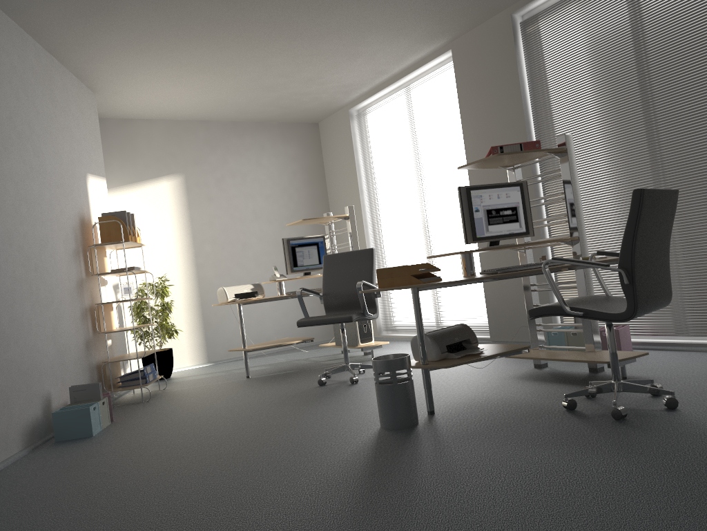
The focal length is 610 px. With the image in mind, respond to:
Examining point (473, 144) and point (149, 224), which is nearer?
point (473, 144)

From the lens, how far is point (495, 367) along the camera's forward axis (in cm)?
465

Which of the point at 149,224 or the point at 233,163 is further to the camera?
the point at 233,163

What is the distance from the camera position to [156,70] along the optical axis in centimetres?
576

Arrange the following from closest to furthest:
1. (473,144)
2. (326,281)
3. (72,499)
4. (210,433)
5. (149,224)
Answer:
(72,499) → (210,433) → (326,281) → (473,144) → (149,224)

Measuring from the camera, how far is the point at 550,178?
13.6ft

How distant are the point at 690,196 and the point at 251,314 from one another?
5.12m

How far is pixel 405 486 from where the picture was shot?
7.69ft

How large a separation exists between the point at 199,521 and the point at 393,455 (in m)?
0.91

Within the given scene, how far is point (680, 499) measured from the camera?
1.91 meters

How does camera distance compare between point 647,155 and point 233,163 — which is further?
point 233,163

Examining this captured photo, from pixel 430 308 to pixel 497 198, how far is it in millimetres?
2987

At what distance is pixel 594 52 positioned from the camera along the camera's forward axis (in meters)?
4.78

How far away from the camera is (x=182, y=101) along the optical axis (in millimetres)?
6766

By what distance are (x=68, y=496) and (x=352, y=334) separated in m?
3.58

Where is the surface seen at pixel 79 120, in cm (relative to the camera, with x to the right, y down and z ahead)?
(-251, -132, 561)

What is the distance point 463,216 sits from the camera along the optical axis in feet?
12.9

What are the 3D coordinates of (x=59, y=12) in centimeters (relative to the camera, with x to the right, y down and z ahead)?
(-212, -183, 442)

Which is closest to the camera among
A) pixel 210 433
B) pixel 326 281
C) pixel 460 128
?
pixel 210 433

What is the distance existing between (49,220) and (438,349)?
3139 mm

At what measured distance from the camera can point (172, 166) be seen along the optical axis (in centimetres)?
735

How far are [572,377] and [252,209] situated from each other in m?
4.97

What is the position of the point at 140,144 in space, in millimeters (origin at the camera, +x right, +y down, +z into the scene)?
(-2497, -1412, 7178)
